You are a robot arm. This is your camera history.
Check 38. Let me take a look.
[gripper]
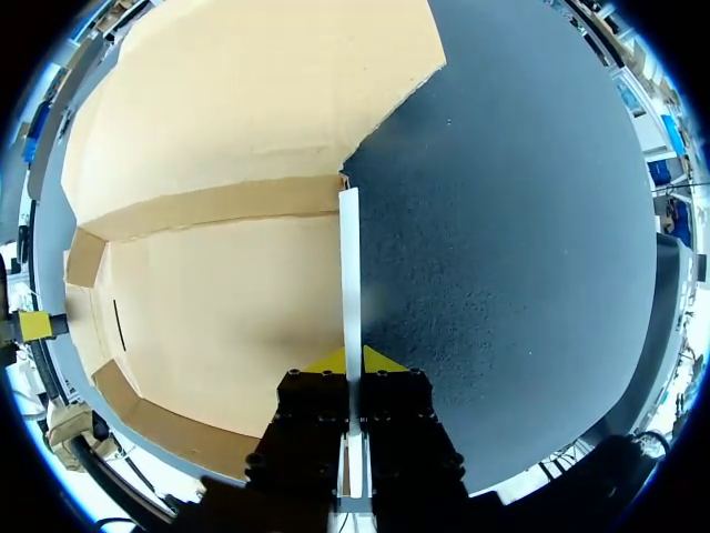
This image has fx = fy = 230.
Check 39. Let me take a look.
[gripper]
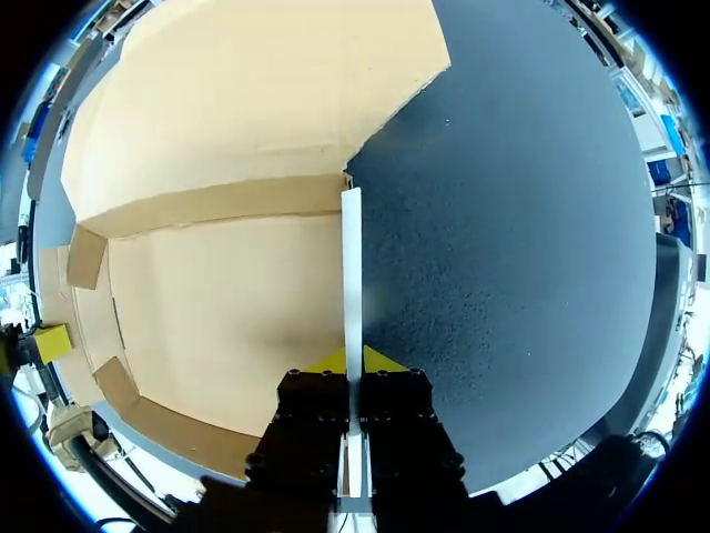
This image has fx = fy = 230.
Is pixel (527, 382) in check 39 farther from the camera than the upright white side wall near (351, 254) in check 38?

Yep.

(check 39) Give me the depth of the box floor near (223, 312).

10.7 centimetres.

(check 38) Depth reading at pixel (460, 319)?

10.7 centimetres.

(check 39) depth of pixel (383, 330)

10.8 centimetres.

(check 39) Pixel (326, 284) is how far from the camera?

10.6 centimetres.

